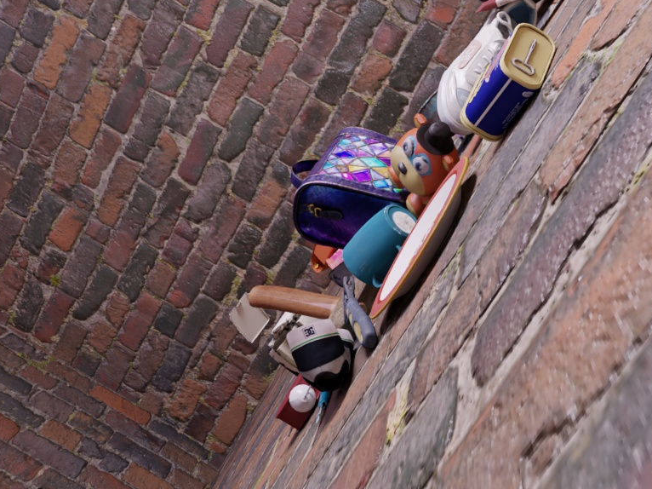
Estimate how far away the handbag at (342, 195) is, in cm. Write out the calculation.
Edges: (343, 128), (343, 247)
Actual size ≈ 20.0 cm
Apparent size = 247 − 128 = 119 px
Focal length ≈ 780 px
Depth = focal length × actual size / apparent size = 780 × 20.0 / 119 = 131.1 cm
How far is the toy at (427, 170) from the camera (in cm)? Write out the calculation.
Edges: (416, 114), (419, 215)
Actual size ≈ 14.6 cm
Apparent size = √((419 − 416)² + (215 − 114)²) = 101 px
Depth = focal length × actual size / apparent size = 780 × 14.6 / 101 = 112.8 cm
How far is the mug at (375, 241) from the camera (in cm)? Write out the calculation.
Edges: (398, 204), (356, 277)
Actual size ≈ 12.2 cm
Apparent size = √((398 − 356)² + (277 − 204)²) = 84 px
Depth = focal length × actual size / apparent size = 780 × 12.2 / 84 = 113.3 cm
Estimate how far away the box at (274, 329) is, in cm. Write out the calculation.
Edges: (245, 294), (297, 373)
Actual size ≈ 17.9 cm
Apparent size = √((297 − 245)² + (373 − 294)²) = 95 px
Depth = focal length × actual size / apparent size = 780 × 17.9 / 95 = 147.0 cm
